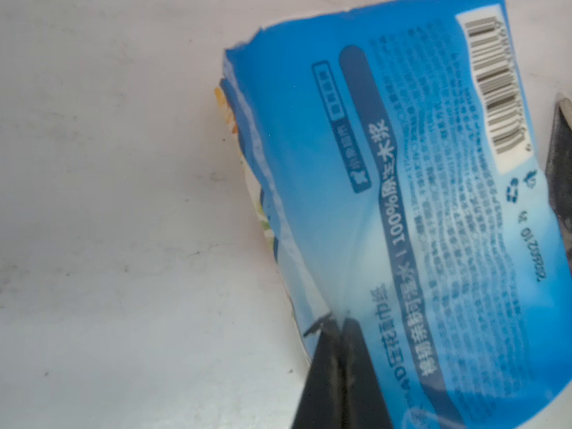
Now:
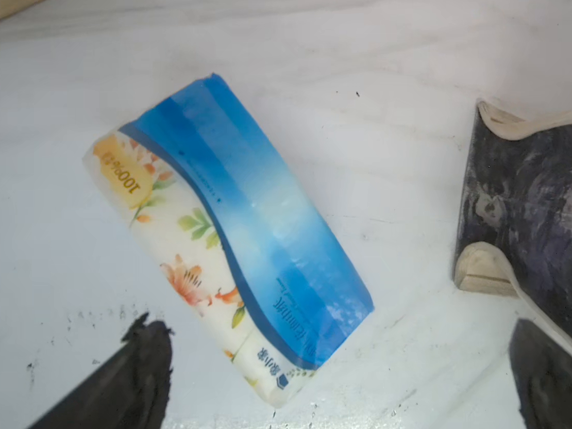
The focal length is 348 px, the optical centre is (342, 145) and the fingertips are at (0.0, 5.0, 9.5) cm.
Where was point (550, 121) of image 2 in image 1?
out of view
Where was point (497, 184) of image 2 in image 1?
out of view
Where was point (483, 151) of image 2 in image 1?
[564, 171]
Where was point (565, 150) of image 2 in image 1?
out of view
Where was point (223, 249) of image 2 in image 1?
out of view
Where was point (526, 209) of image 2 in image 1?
out of view
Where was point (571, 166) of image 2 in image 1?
out of view
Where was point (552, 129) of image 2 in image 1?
out of view
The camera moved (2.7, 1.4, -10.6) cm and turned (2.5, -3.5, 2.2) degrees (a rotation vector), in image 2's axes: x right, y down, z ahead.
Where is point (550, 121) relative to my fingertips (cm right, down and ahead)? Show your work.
Match in image 1: out of view, so can't triangulate
Depth by eye: about 26.8 cm
Right of the camera = (x - centre x) * depth / focal length = (550 - 342) * 26.8 / 348 = 16.0 cm
Down from the camera = (y - centre y) * depth / focal length = (121 - 145) * 26.8 / 348 = -1.8 cm
Offset = (right, down, depth) - fingertips = (16.0, -1.8, 26.8) - (0.0, 5.0, 9.5) = (16.0, -6.8, 17.3) cm
Between the fingers? no
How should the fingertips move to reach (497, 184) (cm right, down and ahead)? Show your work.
Match in image 1: out of view, so can't triangulate
Depth by eye: about 30.7 cm
Right of the camera: about 13.6 cm
Down from the camera: about 3.2 cm
Offset = (right, down, depth) - fingertips = (13.6, 3.2, 30.7) - (0.0, 5.0, 9.5) = (13.6, -1.8, 21.2) cm
Between the fingers? no
